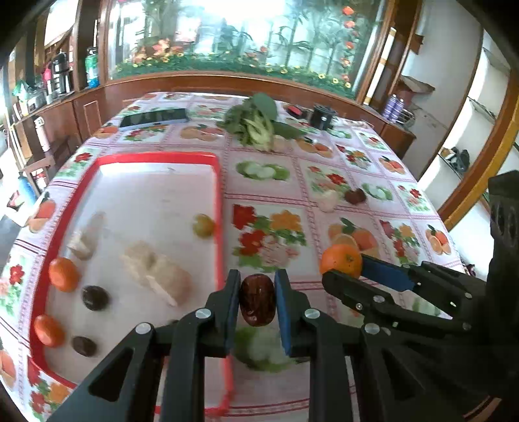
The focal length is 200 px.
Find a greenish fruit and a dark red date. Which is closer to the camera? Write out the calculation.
Greenish fruit: at (203, 225), depth ≈ 20.0 cm
Dark red date: at (257, 304), depth ≈ 10.5 cm
Depths: 10.5 < 20.0
Closer to the camera: dark red date
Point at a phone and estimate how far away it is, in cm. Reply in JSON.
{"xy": [154, 117], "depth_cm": 36.1}
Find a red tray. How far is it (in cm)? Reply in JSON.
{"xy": [162, 157], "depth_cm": 25.5}
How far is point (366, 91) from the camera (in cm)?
104.9
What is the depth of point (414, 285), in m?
0.108
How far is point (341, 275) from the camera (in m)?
0.121
